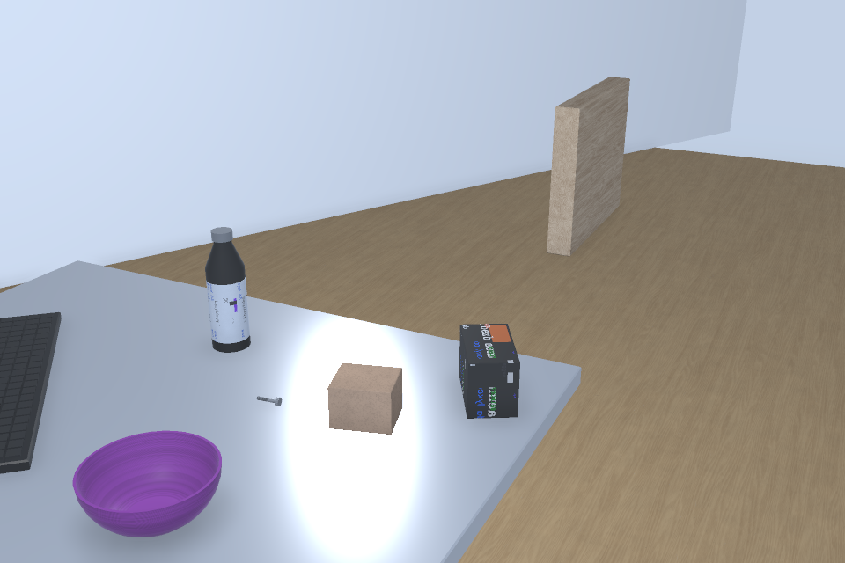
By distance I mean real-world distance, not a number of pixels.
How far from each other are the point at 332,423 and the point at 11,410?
403 mm

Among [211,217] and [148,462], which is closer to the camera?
[148,462]

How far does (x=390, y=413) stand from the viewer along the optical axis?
1.100 meters

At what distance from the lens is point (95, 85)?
130.96 inches

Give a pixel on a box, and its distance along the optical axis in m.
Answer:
[365, 398], 1.099 m

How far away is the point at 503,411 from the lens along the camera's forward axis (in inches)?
45.10

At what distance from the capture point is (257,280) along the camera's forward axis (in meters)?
3.417

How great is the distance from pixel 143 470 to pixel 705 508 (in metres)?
1.505

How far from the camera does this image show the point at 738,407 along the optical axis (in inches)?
99.85

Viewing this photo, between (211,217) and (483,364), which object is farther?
(211,217)

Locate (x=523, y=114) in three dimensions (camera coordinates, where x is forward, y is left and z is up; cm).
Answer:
(464.4, -51.7, 85.6)

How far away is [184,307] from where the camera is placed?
1472 millimetres

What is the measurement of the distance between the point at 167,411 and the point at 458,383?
384 millimetres

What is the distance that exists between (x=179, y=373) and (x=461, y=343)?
39.8 centimetres

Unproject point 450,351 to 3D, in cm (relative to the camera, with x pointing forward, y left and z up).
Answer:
(132.4, -4.1, -10.2)

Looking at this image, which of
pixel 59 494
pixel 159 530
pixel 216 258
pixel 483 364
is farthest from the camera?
pixel 216 258

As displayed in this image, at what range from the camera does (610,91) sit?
3.782 metres

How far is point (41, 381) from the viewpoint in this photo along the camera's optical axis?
1210 mm
